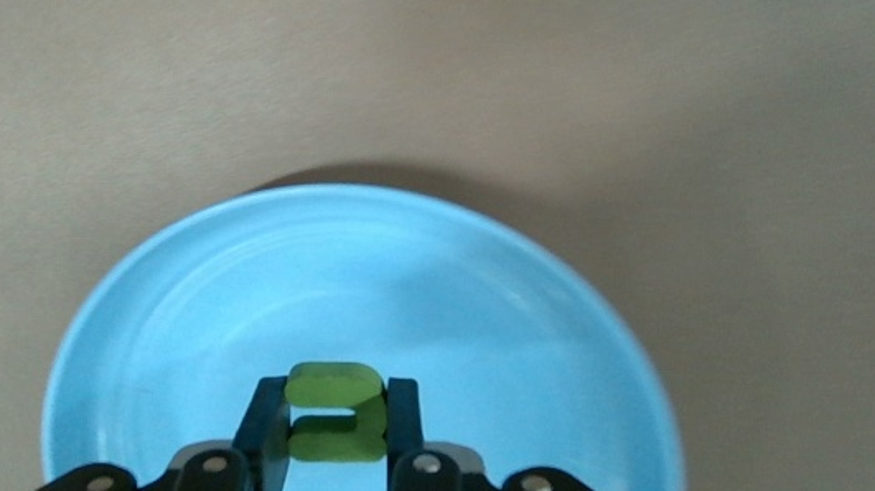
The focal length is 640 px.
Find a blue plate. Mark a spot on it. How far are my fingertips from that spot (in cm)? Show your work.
Where the fingertips would meet: at (336, 439), depth ≈ 16.4 cm
Blue plate: at (401, 282), depth ≈ 20.4 cm
Ahead = object depth − fingertip depth = 20.4 − 16.4 = 4.0 cm
Right of the fingertips ≈ 1.8 cm
Down from the fingertips ≈ -3.5 cm
Total distance = √(ahead² + right² + down²) = √(4.0² + 1.8² + (-3.5)²) = 5.6 cm
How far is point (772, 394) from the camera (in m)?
0.205
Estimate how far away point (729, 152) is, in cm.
19.0
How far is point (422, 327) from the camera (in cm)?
20.8
